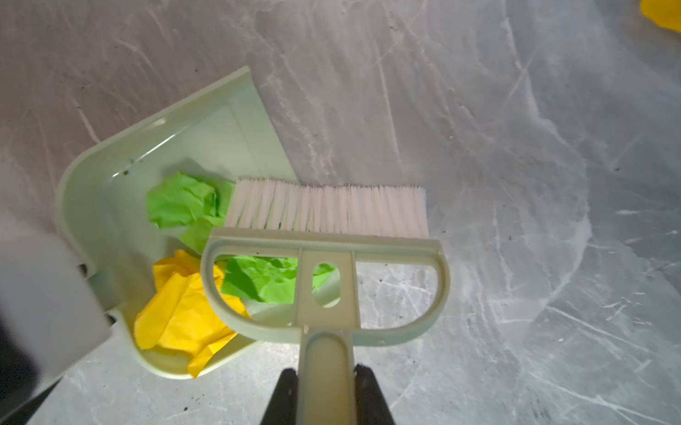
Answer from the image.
**How far does the camera sit from pixel 589,106 (cm)? Just the number.**
17.2

**Measure pixel 656,313 to pixel 338,157, straight line. Report lengths in cm. Just the number.**
20.0

**Checking: how far is pixel 656,313 from my camera right now (cm)? Just the number.**
18.5

**Depth estimate for pixel 338,157, please. Report lengths in cm. Just the number.**
17.5

**distance camera pixel 72,402
Report lengths in cm. Just the number.**
19.2

**If I'm looking through this camera, how far away is pixel 628,372 (cm)? Just the number.**
18.9

**what is distance of pixel 246,140 to the camera
Report lengths in cm. Just the number.**
17.2

